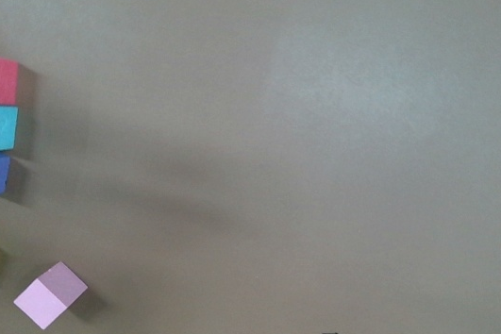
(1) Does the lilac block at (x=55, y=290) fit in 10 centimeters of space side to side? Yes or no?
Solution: Yes
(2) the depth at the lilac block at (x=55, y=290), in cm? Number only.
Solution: 52.3
